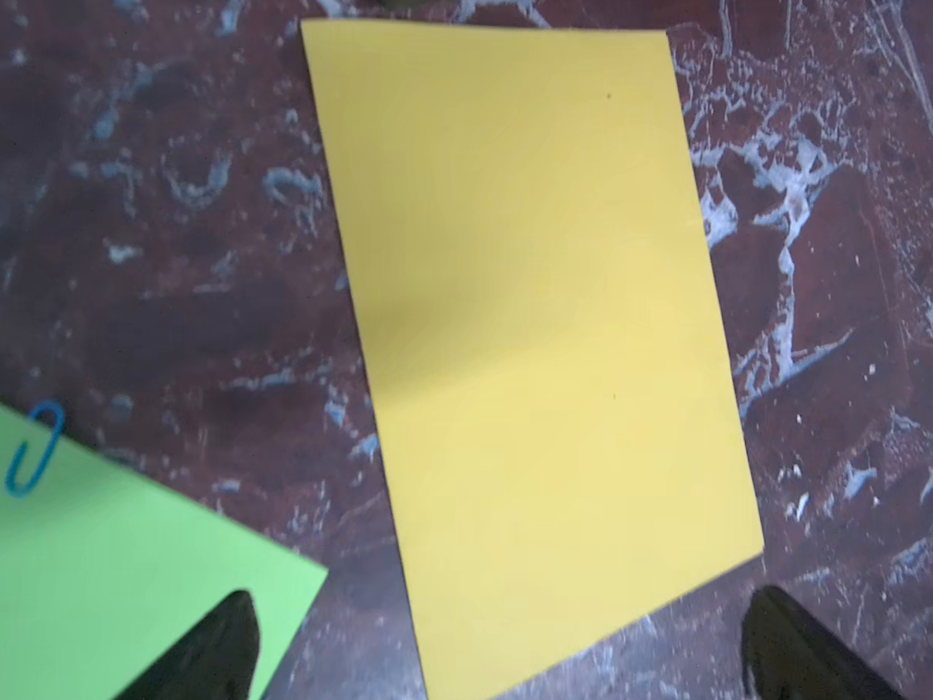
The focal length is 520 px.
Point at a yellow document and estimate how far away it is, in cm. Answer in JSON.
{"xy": [528, 261], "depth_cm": 18.8}
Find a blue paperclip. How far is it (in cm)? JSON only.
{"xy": [49, 405], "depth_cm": 13.1}
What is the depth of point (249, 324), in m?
0.15
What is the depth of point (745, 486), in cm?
22.0
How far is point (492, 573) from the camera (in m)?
0.17
